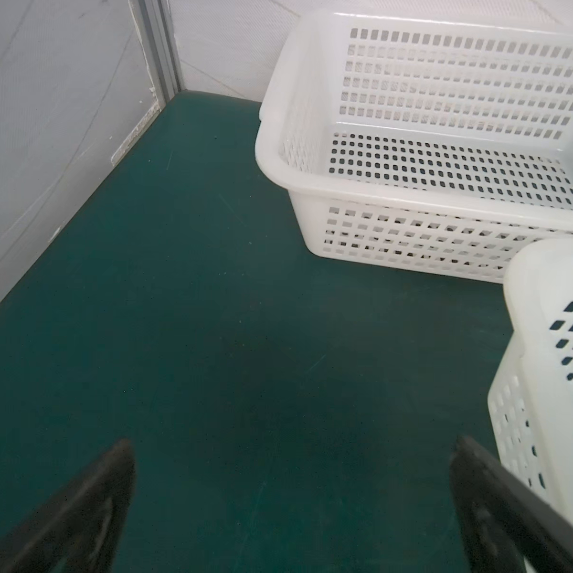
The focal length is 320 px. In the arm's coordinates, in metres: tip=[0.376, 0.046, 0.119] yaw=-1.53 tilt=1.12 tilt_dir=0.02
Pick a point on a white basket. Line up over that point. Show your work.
White basket: pixel (418, 118)
Where the gripper would land: (284, 497)
Gap right in the picture ≈ 0.150 m
Gap up in the picture ≈ 0.337 m
Picture right, in the arm's axes = (cos(yaw), sin(yaw)) = (cos(-1.53), sin(-1.53)) = (0.041, -0.999)
Picture up, in the arm's axes = (-sin(yaw), cos(yaw)) = (0.999, 0.041)
Move = gap right * picture right + gap up * picture up = 0.150 * (0.041, -0.999) + 0.337 * (0.999, 0.041) = (0.343, -0.136) m
Goal = tip + move = (0.376, 0.046) + (0.343, -0.136) = (0.719, -0.090) m
Length of the move = sqrt(0.343^2 + (-0.136)^2) = 0.369 m
Already lined up (within 0.02 m)? 0.369 >= 0.02, so no
